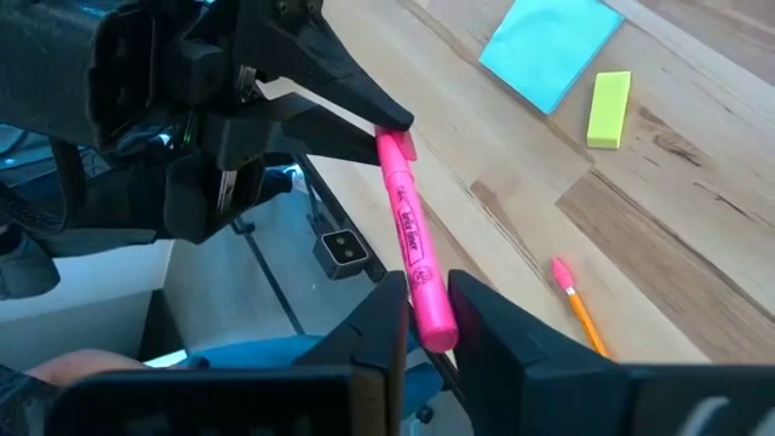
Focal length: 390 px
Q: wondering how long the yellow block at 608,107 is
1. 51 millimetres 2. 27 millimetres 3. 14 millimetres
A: 1.
